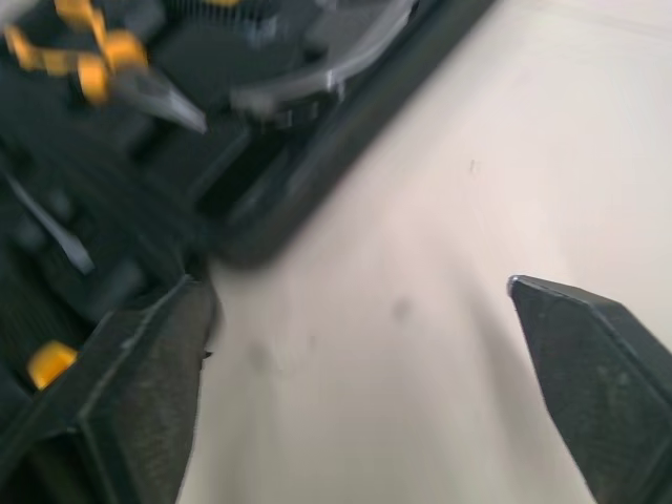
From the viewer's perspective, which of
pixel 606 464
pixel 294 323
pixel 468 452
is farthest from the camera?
pixel 294 323

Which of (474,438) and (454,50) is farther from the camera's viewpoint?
(454,50)

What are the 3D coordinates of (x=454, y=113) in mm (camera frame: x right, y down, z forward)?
(46, -55, 162)

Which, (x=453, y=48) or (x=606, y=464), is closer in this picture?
(x=606, y=464)

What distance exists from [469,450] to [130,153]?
15.8cm

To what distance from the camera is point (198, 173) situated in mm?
146

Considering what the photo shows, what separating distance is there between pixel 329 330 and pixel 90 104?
0.488 ft

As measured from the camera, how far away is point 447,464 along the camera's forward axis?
0.107m

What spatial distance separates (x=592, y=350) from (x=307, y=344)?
87mm

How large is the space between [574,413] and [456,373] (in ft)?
0.147

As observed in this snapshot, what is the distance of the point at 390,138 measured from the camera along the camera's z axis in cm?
16.4

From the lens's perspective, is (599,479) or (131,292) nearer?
(599,479)

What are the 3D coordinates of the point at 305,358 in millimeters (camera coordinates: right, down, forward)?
(-11, 34, 134)

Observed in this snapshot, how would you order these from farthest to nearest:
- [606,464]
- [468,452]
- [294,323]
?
[294,323], [468,452], [606,464]

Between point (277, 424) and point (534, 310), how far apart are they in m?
0.080

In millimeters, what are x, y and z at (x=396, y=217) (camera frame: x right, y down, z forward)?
(21, -13, 149)

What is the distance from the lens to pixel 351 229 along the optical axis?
5.98 inches

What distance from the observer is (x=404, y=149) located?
160 millimetres

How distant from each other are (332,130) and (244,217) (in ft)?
0.139

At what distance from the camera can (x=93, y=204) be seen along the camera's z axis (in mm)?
158

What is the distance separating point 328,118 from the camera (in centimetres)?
14.2

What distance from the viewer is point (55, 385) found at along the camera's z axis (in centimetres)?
5.8

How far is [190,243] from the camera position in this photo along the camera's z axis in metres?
0.136
